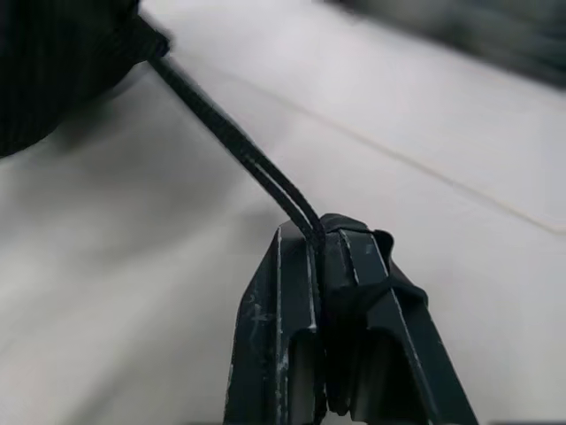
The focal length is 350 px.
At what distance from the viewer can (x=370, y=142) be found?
0.173 metres

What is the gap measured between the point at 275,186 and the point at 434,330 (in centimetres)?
4.0

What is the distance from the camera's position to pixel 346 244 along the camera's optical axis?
2.81 inches

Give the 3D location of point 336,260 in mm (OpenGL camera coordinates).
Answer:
(11, -9, -68)

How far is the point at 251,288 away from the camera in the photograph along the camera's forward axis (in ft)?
0.210

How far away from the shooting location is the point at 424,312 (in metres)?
0.061

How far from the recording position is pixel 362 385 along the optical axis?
61 millimetres

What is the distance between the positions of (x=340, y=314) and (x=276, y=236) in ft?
0.068

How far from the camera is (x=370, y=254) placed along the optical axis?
6.9 cm

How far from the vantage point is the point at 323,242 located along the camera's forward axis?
72 mm

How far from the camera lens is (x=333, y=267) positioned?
0.219ft

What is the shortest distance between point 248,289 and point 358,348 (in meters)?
0.022

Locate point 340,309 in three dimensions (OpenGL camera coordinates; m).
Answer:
(0.010, -0.017, -0.061)

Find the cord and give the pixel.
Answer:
[232,142]

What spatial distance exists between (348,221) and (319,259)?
15mm
